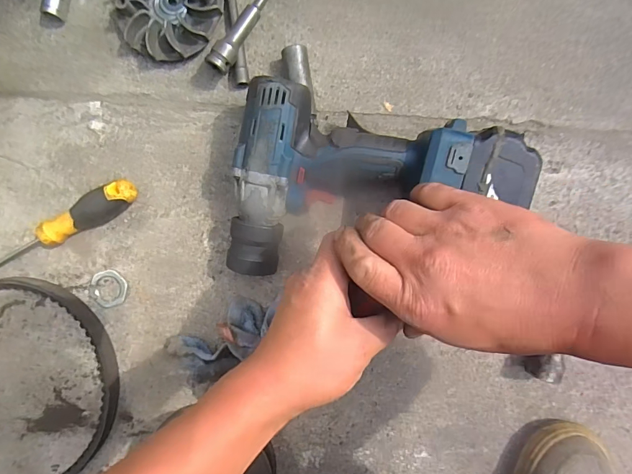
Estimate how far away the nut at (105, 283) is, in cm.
42.1
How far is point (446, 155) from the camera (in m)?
0.319
